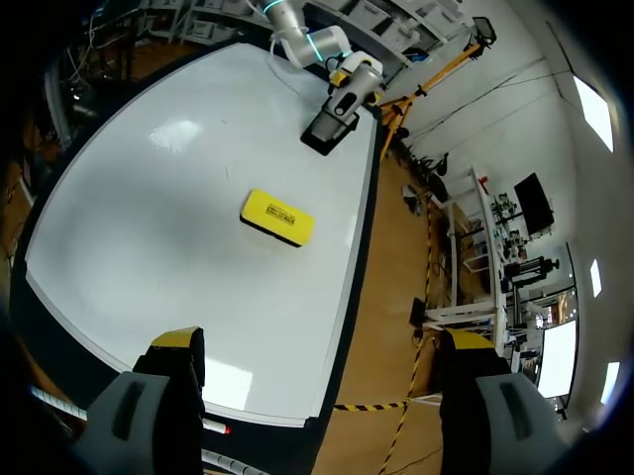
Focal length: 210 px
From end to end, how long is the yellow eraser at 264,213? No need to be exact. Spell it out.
eleven centimetres
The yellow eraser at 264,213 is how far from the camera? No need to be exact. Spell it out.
twenty-nine centimetres
